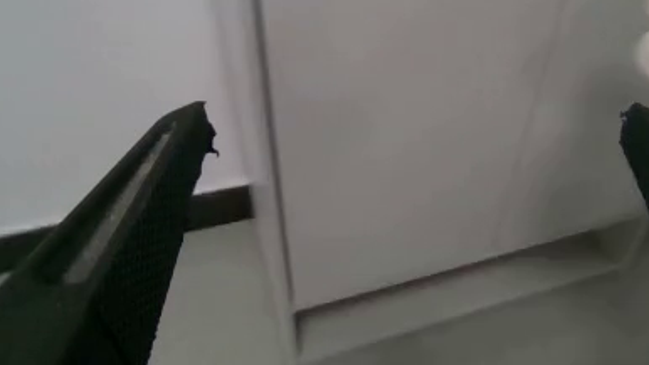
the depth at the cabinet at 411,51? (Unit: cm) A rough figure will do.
About 37 centimetres.

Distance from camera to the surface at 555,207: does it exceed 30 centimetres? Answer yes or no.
Yes.

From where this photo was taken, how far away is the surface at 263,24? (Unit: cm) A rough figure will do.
About 32 centimetres.

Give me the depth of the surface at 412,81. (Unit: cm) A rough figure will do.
About 39 centimetres.

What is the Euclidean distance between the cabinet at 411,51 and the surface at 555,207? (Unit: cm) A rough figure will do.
About 31 centimetres.

